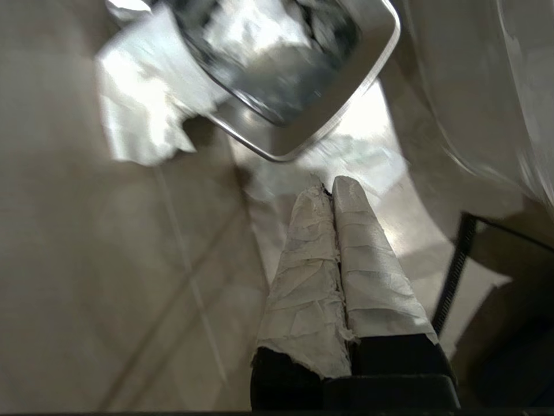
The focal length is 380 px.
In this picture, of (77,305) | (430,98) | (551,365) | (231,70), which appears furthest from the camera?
(430,98)

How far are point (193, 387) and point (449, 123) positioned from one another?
466mm

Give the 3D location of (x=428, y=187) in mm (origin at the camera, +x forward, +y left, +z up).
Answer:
(633, -261, 35)

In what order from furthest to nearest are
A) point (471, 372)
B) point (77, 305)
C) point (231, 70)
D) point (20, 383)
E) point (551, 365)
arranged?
point (471, 372)
point (551, 365)
point (231, 70)
point (77, 305)
point (20, 383)

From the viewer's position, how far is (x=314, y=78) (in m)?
0.349

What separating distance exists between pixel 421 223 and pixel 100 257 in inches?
20.89

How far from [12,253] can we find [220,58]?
0.835 ft

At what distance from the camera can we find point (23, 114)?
241 mm

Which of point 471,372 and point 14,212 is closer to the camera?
point 14,212

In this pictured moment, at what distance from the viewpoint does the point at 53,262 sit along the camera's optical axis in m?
0.233

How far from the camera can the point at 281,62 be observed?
394mm

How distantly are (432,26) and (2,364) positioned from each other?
496 millimetres

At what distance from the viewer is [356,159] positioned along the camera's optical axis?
0.614m

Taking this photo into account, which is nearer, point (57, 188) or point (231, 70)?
point (57, 188)

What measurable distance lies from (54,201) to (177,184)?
0.620 ft

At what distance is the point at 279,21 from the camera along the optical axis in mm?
415

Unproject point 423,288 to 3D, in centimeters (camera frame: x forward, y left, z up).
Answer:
(65.9, -26.4, -14.5)

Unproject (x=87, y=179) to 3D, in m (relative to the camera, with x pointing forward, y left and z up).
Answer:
(0.284, 0.141, 0.021)

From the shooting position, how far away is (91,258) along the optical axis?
10.51 inches

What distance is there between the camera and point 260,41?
40.8cm

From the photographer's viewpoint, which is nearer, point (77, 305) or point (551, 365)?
point (77, 305)

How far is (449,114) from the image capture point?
0.503m

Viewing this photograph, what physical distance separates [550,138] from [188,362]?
0.343m
